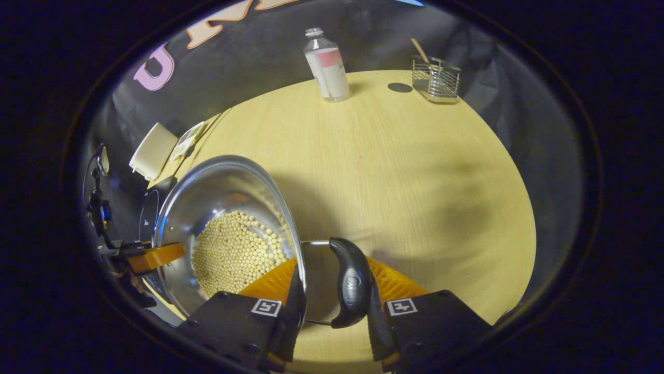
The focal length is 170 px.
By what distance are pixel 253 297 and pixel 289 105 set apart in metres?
0.399

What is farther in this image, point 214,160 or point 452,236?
point 214,160

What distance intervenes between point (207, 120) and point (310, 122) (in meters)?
0.501

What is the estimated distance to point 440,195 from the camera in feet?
0.567

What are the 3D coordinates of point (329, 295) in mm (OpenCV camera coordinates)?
(-3, 128, 148)

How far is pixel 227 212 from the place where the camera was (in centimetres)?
21.3

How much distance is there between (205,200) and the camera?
0.665ft

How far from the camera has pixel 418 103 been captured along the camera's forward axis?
0.251m

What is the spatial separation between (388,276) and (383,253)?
61 millimetres

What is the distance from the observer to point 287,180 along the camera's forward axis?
0.229 meters

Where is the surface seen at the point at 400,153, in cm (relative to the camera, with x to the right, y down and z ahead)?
(9.2, -5.8, 21.0)

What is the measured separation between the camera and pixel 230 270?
0.175 meters

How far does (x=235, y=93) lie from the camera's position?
381 mm

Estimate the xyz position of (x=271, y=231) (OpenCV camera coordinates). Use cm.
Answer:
(-7.5, 5.6, 18.7)

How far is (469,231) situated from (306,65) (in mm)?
542

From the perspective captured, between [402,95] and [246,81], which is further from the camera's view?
[246,81]

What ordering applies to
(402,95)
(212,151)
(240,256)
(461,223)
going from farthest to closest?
1. (212,151)
2. (402,95)
3. (240,256)
4. (461,223)

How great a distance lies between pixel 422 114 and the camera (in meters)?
0.236

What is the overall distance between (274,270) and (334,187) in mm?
133

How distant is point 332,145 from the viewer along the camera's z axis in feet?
0.791

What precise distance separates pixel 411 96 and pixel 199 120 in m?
0.712

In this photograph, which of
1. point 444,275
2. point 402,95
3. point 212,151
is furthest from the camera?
point 212,151

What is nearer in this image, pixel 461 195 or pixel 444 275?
pixel 444 275
